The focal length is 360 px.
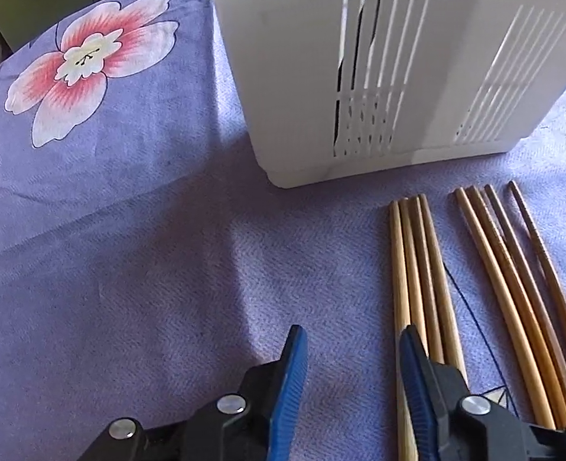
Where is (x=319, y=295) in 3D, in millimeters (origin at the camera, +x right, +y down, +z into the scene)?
(14, 26, 144)

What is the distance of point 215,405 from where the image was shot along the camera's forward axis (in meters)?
0.080

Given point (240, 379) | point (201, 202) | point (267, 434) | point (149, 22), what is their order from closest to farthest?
1. point (267, 434)
2. point (240, 379)
3. point (201, 202)
4. point (149, 22)

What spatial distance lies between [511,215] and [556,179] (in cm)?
4.2

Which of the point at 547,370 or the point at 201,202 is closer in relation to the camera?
the point at 547,370

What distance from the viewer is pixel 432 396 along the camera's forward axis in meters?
0.076

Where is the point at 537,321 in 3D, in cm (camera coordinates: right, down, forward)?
(10.9, 3.9, 12.6)

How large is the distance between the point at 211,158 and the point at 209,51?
8.8cm

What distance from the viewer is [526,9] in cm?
7.4

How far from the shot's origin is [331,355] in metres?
0.134

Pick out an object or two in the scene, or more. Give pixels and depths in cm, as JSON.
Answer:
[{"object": "white holder", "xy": [416, 37], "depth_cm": 8.8}, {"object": "purple cloth", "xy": [121, 244], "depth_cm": 16.4}]

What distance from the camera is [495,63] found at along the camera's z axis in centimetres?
9.7

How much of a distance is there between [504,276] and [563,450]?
98 mm

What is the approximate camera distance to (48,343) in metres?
0.149

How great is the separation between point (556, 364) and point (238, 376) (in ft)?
0.443

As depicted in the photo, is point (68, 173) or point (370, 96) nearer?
point (370, 96)

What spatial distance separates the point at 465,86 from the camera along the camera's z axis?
0.109 metres

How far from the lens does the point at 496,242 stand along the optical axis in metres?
0.141
